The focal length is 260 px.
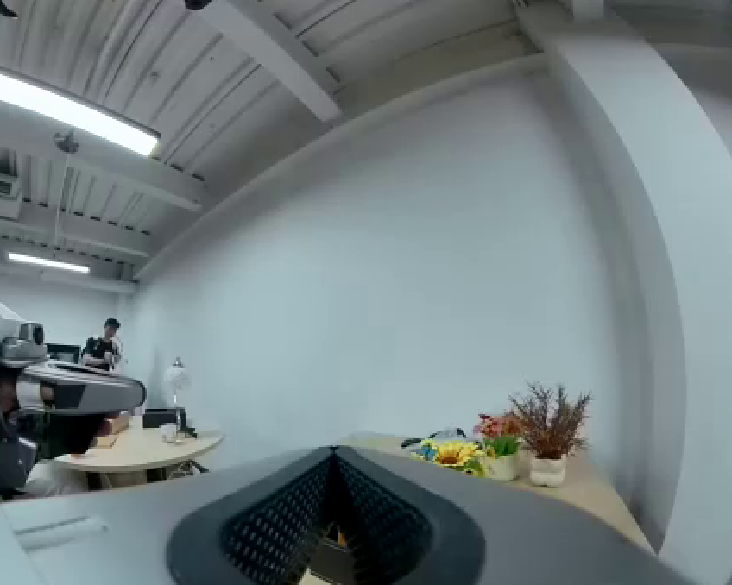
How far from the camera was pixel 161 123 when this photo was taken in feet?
5.368

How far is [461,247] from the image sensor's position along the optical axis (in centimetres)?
120.4

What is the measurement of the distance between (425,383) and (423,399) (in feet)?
0.243

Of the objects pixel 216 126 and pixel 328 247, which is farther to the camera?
pixel 216 126

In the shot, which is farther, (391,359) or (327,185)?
(327,185)

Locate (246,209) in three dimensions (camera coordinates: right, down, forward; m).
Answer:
(-1.063, -0.767, 2.165)

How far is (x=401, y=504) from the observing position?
59mm

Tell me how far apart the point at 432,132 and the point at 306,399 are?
5.740ft

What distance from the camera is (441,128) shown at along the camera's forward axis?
1.366 metres

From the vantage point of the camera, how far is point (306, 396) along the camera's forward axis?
1.476 metres

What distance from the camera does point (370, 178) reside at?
153.5 cm

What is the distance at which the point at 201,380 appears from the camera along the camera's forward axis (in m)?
2.118

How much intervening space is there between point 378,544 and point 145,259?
508.7 centimetres

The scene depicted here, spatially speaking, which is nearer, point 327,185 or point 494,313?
point 494,313

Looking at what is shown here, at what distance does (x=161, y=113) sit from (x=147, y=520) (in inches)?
105.51

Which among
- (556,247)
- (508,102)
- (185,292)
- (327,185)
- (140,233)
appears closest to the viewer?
(556,247)

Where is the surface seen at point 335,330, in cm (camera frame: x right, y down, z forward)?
(-17.1, 21.6, 146.1)

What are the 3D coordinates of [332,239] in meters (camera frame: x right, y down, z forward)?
(-0.205, -0.334, 1.594)

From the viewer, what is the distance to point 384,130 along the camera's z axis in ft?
5.112

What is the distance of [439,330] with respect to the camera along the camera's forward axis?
1.183 metres

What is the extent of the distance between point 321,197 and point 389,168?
1.620 ft

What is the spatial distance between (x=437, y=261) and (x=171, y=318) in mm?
3090

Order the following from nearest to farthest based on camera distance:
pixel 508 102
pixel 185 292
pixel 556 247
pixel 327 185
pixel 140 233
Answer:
pixel 556 247, pixel 508 102, pixel 327 185, pixel 185 292, pixel 140 233
